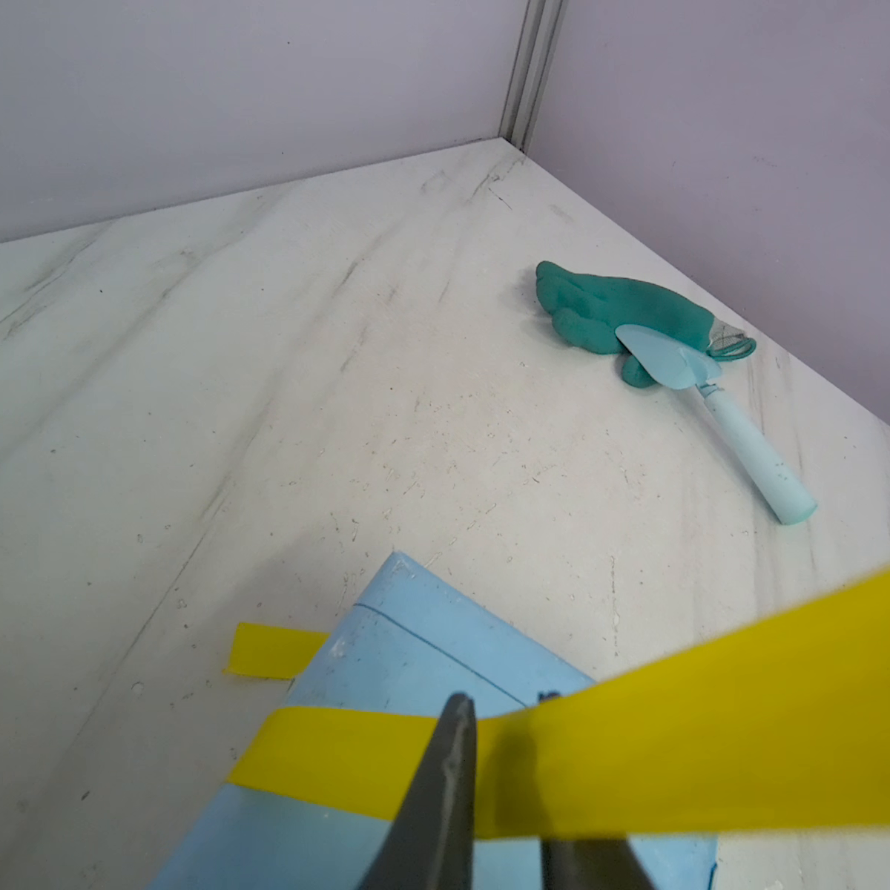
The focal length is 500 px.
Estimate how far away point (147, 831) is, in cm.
17.6
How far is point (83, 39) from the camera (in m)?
0.302
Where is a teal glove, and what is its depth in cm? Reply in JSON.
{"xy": [592, 304], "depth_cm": 41.0}
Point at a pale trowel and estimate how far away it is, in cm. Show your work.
Location: (676, 363)
Endpoints: (646, 327), (812, 513)
Apparent span = √((812 - 646)² + (513 - 327)²) = 249 px
Physical span ≈ 18.4 cm
Depth = focal length · physical span / apparent span = 500 · 18.4 / 249 = 36.9 cm
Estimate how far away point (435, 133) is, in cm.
56.3
